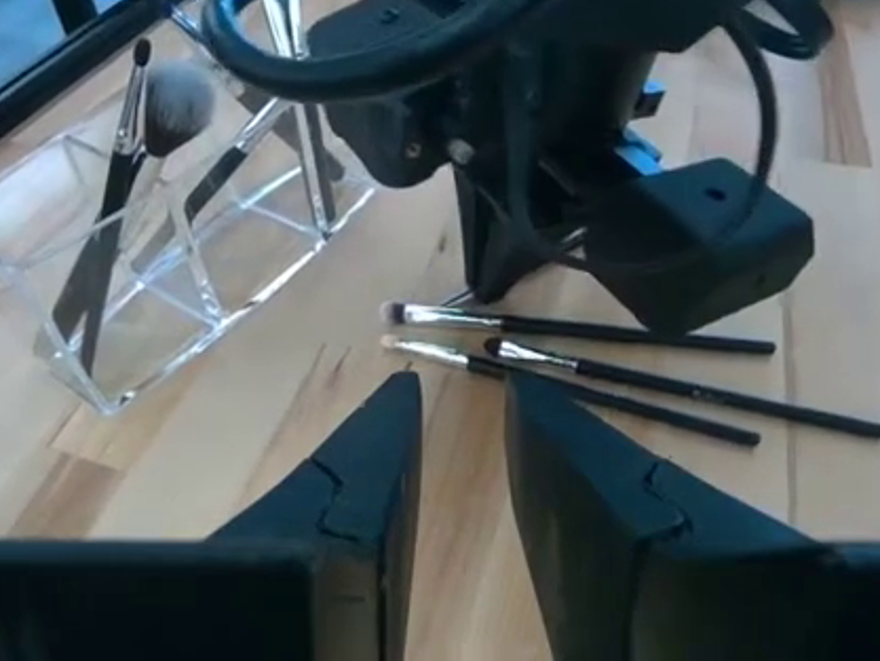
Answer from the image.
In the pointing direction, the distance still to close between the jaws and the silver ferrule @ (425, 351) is 0.155m.
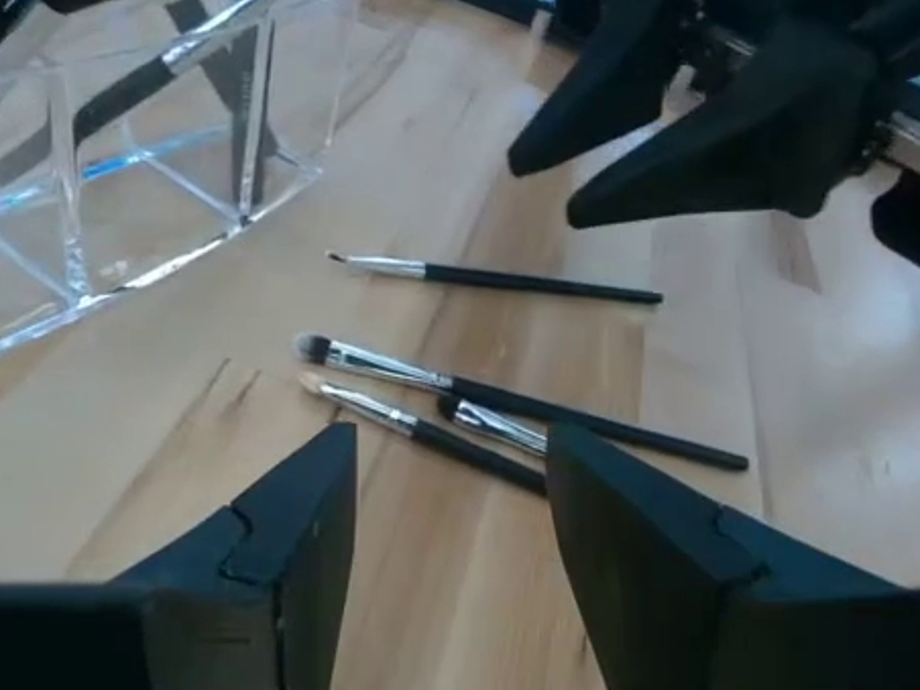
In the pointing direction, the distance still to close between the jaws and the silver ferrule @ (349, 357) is 0.100m.
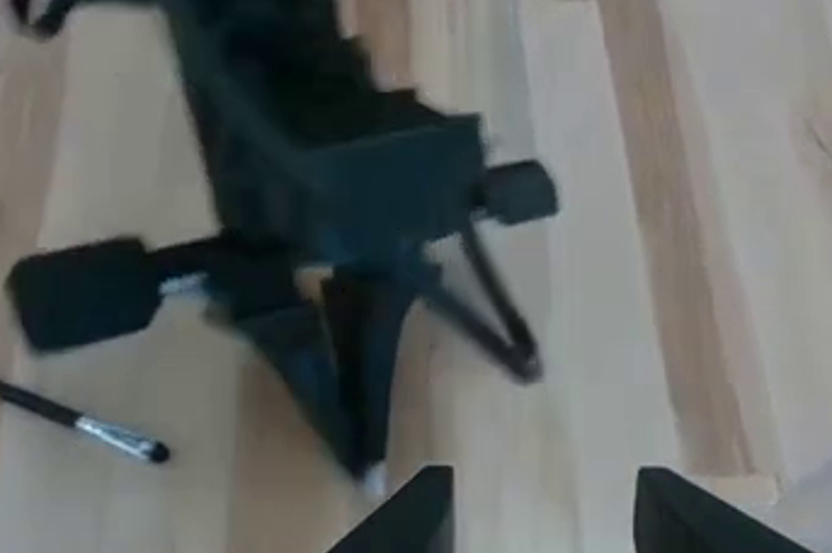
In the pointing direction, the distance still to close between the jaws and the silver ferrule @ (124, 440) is 0.169m.
